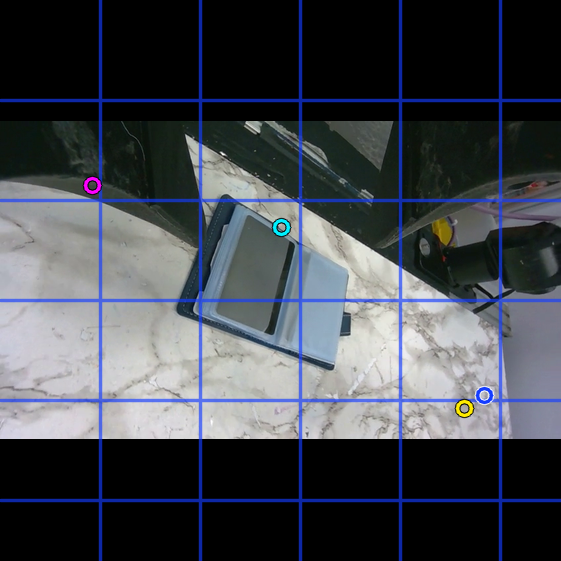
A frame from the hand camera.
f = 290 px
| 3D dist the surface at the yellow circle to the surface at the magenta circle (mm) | 531 |
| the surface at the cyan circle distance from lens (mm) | 269 |
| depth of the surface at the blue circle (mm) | 480 |
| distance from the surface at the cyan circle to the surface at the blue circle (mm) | 474 |
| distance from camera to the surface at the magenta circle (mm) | 68 |
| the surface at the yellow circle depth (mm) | 427 |
